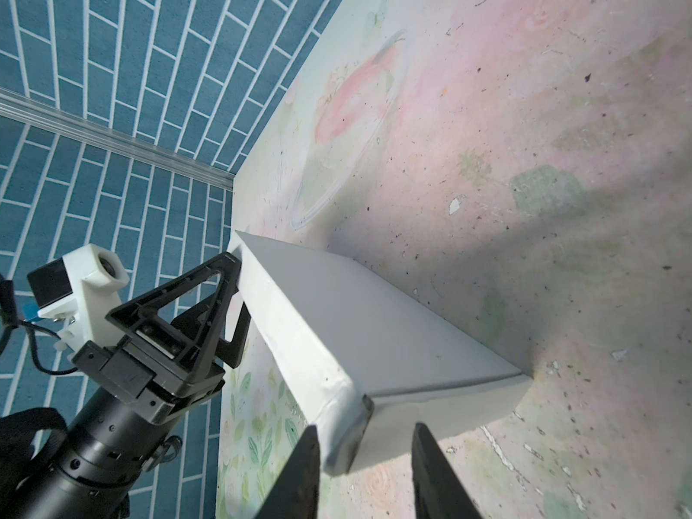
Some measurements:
Give the 3D distance separating pixel (100, 116) and pixel (224, 452). Give it in m.

About 0.687 meters.

Give the 3D distance separating pixel (306, 232) and pixel (205, 114). Give it in m.

About 0.436 meters.

Give the 3D distance separating pixel (157, 34) and pixel (485, 488). Give it in m.

About 0.728 meters.

Which one is more in the foreground, pixel (188, 456) or pixel (205, 114)?

Pixel (188, 456).

Pixel (306, 232) is how far from the camera? Give it in m.

About 0.427 meters.

how far away is pixel (224, 452) from the camera in this shot
Give it in m.

About 0.534 meters.

Quick one: pixel (485, 488) or pixel (100, 116), which is farther out from the camera?

Pixel (100, 116).

